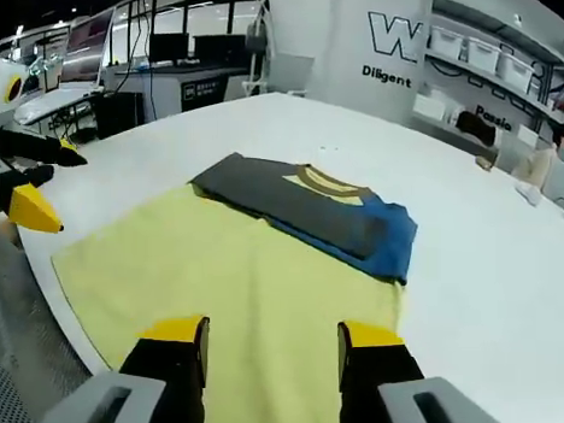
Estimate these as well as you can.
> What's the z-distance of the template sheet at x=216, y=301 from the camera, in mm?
227
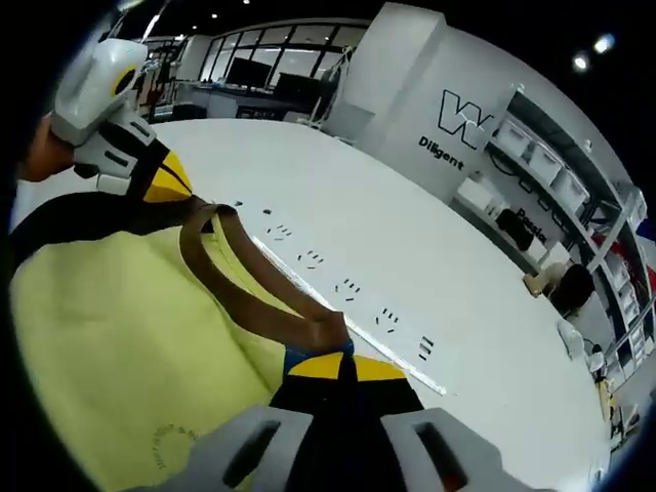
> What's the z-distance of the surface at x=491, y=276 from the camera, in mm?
359
